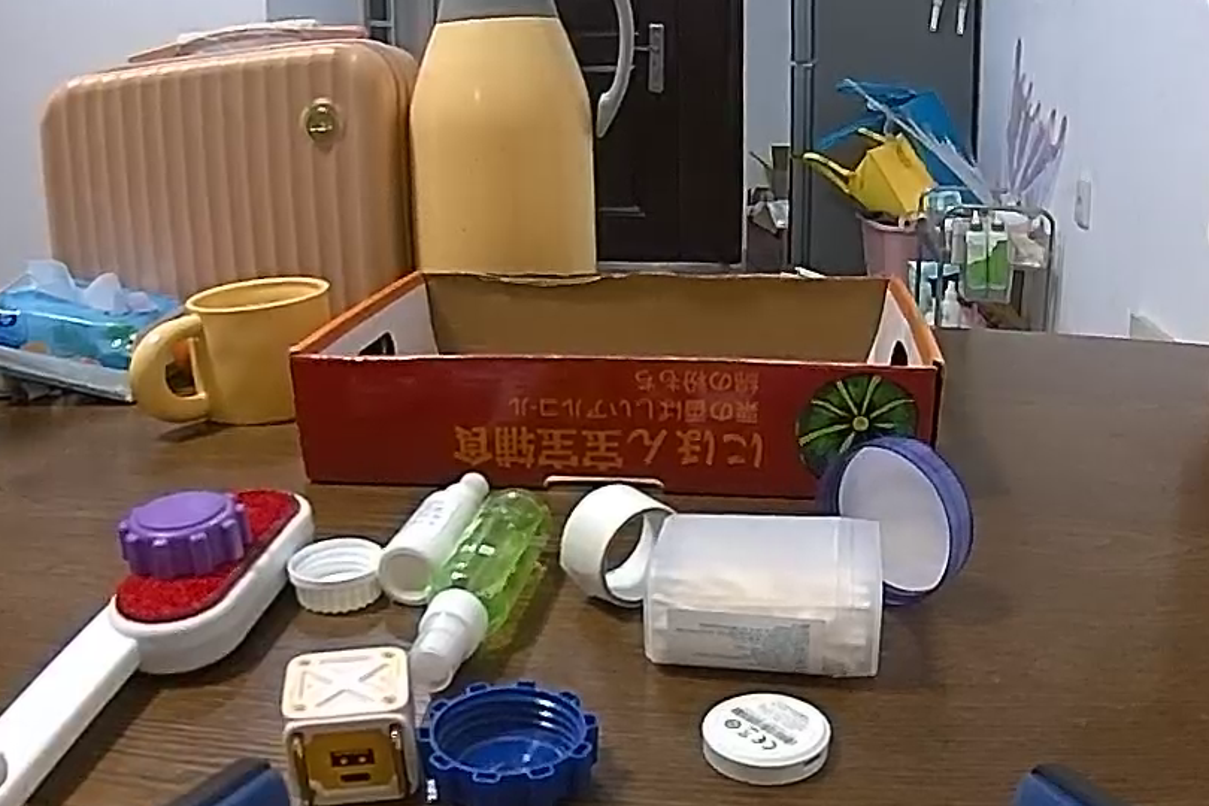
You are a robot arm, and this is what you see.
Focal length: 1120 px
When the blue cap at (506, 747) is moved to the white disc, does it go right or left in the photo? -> Right.
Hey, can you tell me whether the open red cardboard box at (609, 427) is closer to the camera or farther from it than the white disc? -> Farther.
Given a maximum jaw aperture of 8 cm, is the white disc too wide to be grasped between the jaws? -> No.
